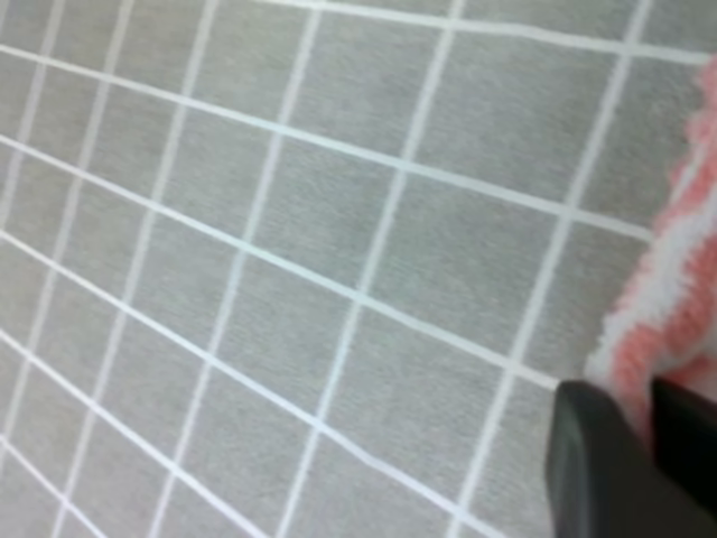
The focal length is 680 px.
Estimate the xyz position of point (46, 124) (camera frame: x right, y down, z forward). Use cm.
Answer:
(-13.8, -7.5, 31.7)

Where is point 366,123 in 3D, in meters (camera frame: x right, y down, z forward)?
(0.007, -0.052, 0.216)

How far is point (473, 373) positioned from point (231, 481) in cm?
9.8

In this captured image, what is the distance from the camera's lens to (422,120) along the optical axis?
8.07 inches

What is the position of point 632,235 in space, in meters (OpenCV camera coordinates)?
(0.070, -0.013, 0.168)

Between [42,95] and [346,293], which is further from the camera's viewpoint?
[42,95]

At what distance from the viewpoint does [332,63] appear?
0.742ft

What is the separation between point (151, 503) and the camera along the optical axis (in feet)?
0.842

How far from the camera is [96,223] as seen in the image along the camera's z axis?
0.289m

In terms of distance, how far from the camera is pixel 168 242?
10.38 inches

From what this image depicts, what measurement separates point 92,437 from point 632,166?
0.225 m

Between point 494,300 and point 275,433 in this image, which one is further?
point 275,433

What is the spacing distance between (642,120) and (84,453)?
238 millimetres

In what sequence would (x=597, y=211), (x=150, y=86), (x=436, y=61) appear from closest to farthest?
(x=597, y=211) → (x=436, y=61) → (x=150, y=86)

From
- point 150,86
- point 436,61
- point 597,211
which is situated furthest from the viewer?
point 150,86

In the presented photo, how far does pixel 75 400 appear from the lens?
287 millimetres

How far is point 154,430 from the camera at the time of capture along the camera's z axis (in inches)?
10.18

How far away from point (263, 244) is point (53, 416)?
5.24 inches

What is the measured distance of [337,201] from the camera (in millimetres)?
221

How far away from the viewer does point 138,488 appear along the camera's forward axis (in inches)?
10.29

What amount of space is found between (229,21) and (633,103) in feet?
0.498

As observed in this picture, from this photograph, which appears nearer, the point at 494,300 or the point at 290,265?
the point at 494,300

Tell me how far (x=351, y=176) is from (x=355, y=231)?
18 mm
